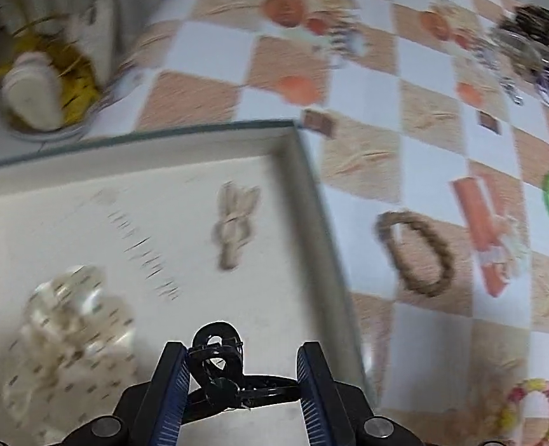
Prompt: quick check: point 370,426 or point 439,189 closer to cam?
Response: point 370,426

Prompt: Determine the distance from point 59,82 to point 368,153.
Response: around 75.0 centimeters

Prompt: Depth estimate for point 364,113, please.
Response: around 29.4 centimeters

